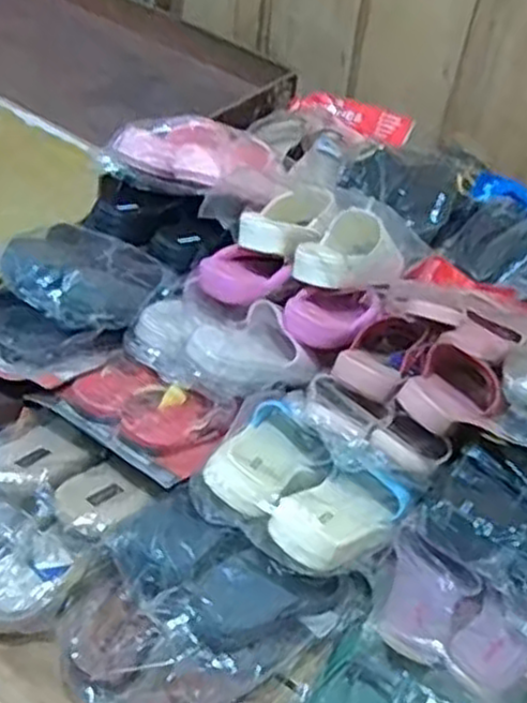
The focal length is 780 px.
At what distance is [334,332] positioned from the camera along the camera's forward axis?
96.0 centimetres

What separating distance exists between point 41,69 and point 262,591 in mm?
1268

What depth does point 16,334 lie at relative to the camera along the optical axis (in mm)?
913

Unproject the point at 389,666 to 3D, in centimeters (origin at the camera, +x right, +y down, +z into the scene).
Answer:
(11.5, 29.2, 69.8)

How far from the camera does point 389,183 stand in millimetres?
1225

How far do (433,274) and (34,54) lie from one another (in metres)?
0.948

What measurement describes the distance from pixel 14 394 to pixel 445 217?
69.8cm

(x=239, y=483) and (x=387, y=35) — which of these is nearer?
(x=239, y=483)

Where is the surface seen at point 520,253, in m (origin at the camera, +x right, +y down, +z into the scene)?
(0.362, -0.131, 1.165)

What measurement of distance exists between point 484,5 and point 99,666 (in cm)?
119.4

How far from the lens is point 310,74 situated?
5.370 feet

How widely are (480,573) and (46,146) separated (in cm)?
96.7

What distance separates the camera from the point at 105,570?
75.4cm

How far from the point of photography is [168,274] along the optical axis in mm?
1014

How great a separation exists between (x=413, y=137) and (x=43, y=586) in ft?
3.693

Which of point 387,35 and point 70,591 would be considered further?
point 387,35

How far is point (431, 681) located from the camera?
68.9 centimetres

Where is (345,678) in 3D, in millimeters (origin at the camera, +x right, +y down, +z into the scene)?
(76, 310, 706)

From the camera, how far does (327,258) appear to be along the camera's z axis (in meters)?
0.963

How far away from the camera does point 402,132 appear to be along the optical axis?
4.679 ft
